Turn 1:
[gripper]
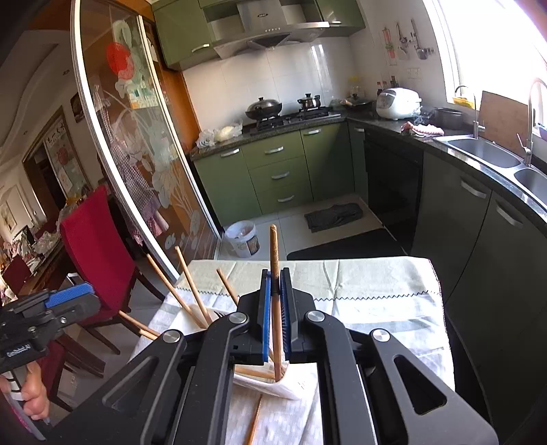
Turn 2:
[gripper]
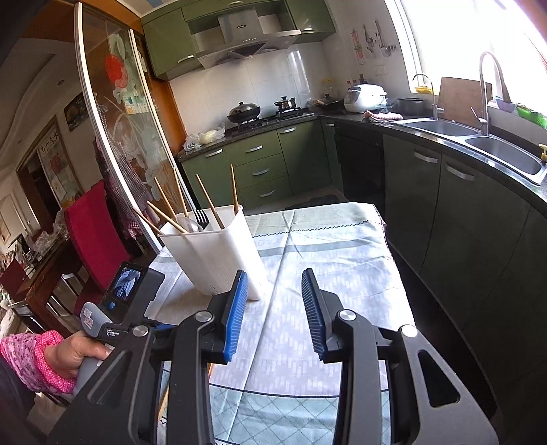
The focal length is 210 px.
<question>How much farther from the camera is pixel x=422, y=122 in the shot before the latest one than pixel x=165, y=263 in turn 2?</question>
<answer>38 cm</answer>
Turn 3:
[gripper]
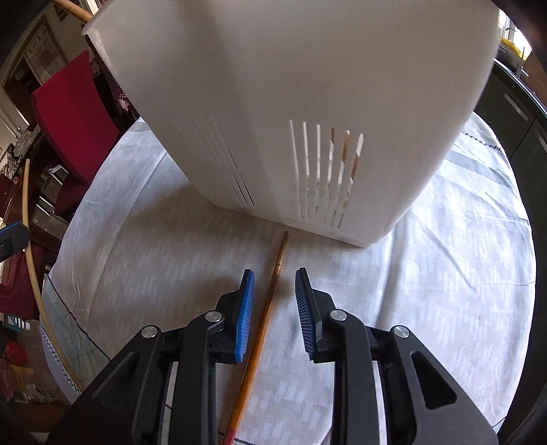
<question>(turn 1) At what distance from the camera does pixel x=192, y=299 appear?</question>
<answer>about 44 cm</answer>
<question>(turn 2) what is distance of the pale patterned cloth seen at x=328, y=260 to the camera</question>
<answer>about 38 cm</answer>
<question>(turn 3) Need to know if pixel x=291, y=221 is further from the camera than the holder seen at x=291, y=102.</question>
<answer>yes</answer>
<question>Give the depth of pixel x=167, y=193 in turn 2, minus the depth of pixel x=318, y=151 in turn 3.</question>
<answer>126 cm</answer>
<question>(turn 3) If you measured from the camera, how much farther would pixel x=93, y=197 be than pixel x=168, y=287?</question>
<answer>about 7 cm</answer>
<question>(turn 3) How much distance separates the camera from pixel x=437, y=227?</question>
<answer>about 13 cm</answer>
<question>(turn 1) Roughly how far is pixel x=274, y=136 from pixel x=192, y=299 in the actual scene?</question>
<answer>about 135 cm</answer>
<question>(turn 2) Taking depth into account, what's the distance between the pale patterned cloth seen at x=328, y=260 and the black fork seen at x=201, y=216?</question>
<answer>about 24 cm</answer>
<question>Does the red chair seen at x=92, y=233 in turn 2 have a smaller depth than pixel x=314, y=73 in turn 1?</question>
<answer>yes</answer>
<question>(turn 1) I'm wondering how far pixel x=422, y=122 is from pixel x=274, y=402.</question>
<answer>about 141 cm</answer>
